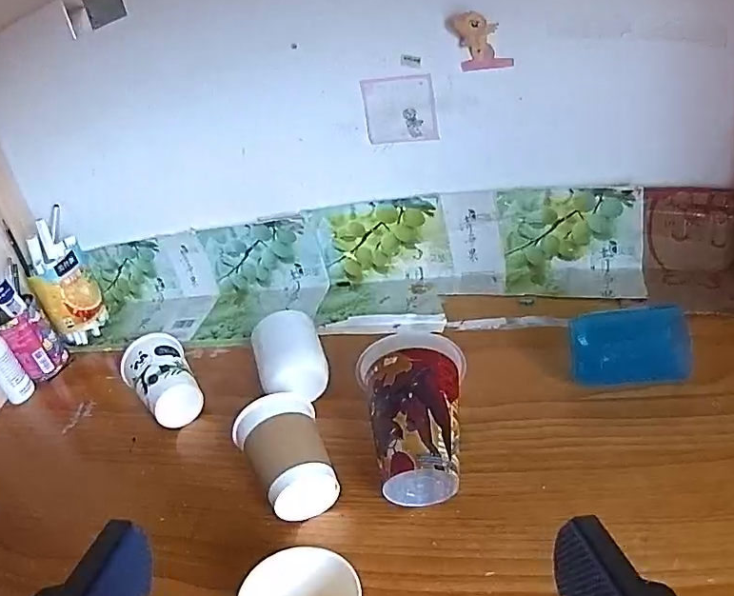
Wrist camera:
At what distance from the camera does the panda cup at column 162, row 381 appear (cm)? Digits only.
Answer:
54.0
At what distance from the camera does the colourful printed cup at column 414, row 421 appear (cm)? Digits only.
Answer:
40.9
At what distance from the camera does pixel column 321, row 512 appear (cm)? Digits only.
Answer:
43.5
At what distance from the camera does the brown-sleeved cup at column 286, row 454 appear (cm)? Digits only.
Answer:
42.0
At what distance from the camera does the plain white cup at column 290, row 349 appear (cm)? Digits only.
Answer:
53.8
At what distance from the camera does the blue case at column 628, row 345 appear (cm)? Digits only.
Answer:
44.8
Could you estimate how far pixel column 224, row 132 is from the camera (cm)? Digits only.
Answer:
62.7
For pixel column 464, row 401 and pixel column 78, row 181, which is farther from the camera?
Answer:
pixel column 78, row 181
